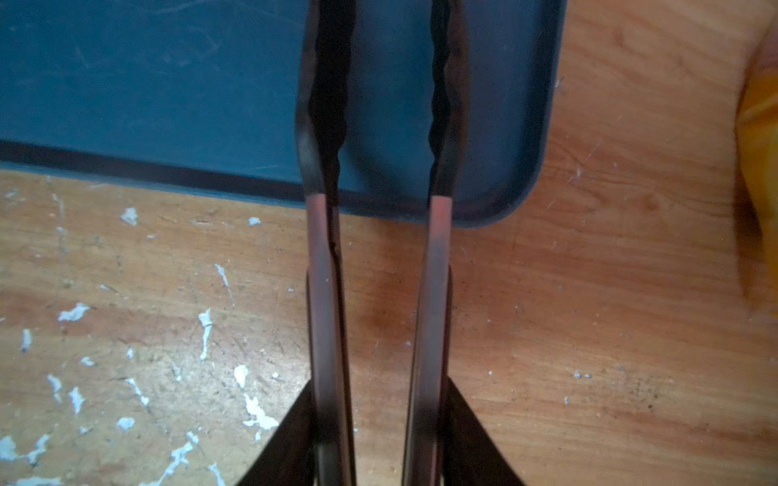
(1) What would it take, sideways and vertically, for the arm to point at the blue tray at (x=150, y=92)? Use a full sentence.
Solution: Lining up the fingers on the blue tray means moving them 9.5 cm left and 8.8 cm up.
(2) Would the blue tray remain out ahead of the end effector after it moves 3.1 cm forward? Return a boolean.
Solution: true
